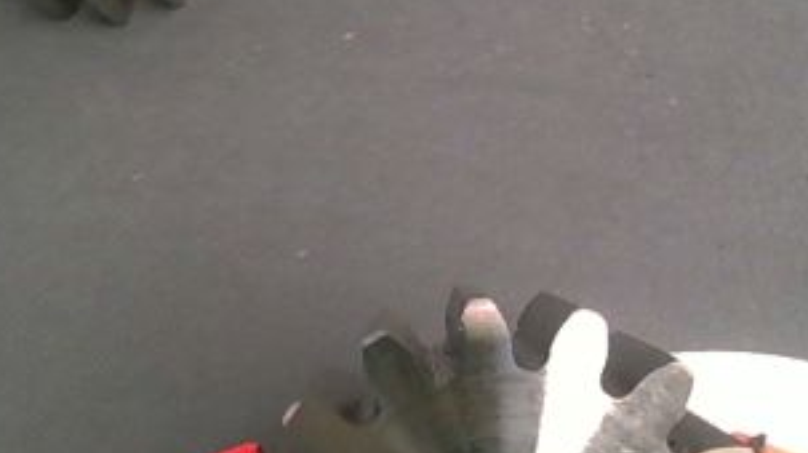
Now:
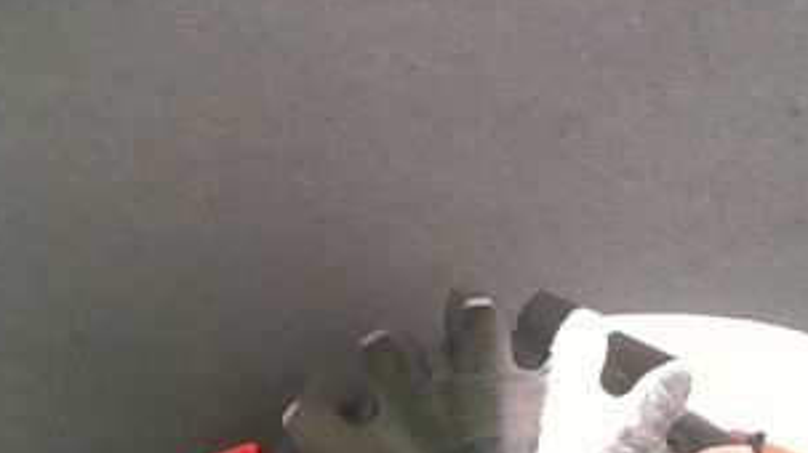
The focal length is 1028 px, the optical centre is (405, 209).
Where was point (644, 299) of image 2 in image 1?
[684, 339]
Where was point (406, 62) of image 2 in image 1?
[478, 139]
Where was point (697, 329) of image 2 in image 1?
[727, 361]
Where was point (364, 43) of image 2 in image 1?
[442, 124]
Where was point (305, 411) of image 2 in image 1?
on the gripper
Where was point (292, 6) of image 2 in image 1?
[381, 93]
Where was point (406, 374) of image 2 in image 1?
on the gripper
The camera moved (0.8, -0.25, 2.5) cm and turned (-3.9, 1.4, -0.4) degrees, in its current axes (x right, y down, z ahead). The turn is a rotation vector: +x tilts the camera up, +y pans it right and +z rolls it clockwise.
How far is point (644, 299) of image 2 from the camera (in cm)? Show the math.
Match in image 1: (684, 339)
Lens distortion: small
Without the rotation = (684, 339) rotated by (3.9, -1.4, 0.4) degrees = (655, 270)
Shift in y = 270 - 299 = -29 px
Pixels from centre = 270 - 209 = 61 px
Depth = (focal length · move down - pixels from centre · move ahead) / shift = (1028 · (-0.25) - 61 · 2.5) / (-29) = (-257 - 152.5) / (-29) = -409.5 / (-29) = 14.1 cm
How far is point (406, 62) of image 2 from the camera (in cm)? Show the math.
Match in image 1: (478, 139)
Lens distortion: small
Without the rotation = (478, 139) rotated by (3.9, -1.4, 0.4) degrees = (454, 69)
Shift in x = 454 - 406 = 48 px
Pixels from centre = 454 - 405 = 49 px
Depth = (focal length · move right - pixels from centre · move ahead) / shift = (1028 · 0.8 - 49 · 2.5) / 48 = (822.4 - 122.5) / 48 = 699.9 / 48 = 14.6 cm
